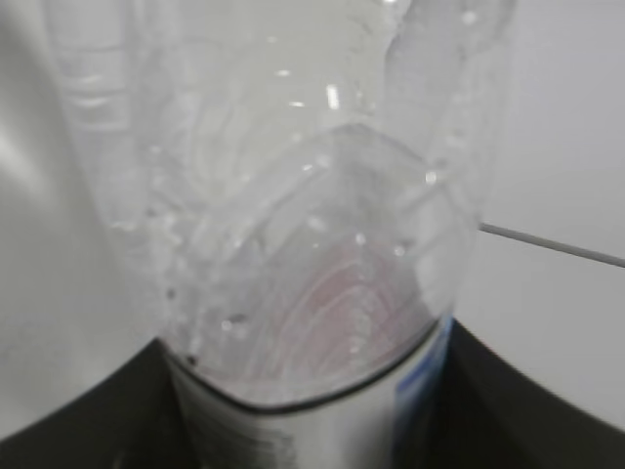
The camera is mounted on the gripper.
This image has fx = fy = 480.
1. Tell me the distance from the viewpoint to the point at 455,414. [inches]
Maybe 3.1 in.
2. Camera-to-point at 564,349 range in inches?
Close to 12.7 in.
3. Tell me the distance from the camera to the point at 79,419. [inches]
About 2.7 in from the camera.
4. How far back from the lens is the point at 586,318 in inches?
I'd estimate 12.8 in.
5. Would you say the point at 440,405 or the point at 35,191 is farther from the camera?
The point at 35,191, by depth.
6. At what distance from the camera does the point at 467,445 appear in inches?
I'd estimate 2.9 in.
7. How far apart are the point at 79,419 and the point at 440,405 in real space, point to point in inches?
It's about 2.3 in.
